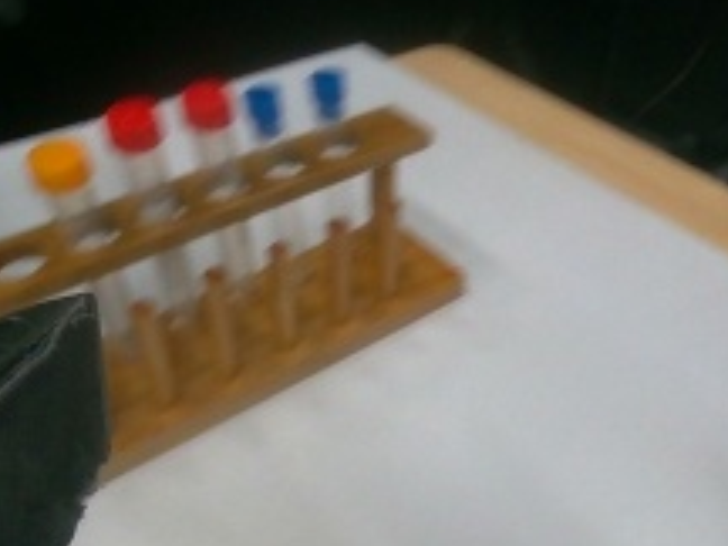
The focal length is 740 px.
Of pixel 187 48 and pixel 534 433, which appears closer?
pixel 534 433

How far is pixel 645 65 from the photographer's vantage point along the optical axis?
1470 millimetres

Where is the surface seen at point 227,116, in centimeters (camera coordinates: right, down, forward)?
(-5.3, -6.1, 28.6)

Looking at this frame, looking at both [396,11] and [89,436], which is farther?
[396,11]

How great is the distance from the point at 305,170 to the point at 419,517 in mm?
158

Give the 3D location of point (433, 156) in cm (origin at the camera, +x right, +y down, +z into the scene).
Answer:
(4.8, -8.0, 50.5)

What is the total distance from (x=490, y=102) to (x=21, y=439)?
1.906 feet

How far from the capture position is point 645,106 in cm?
150.7

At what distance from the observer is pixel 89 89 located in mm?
1169

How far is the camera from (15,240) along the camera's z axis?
289 mm

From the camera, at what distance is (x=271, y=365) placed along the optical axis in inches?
13.18

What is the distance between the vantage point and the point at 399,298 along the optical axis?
0.37m

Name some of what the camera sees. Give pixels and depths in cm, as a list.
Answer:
- wooden rack [227,318]: 30.6 cm

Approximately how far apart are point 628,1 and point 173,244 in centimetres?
136.8

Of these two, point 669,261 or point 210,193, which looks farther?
point 669,261

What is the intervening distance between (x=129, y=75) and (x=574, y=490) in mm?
1104

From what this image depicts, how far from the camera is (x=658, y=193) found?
50.6 cm

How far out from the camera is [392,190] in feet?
1.24
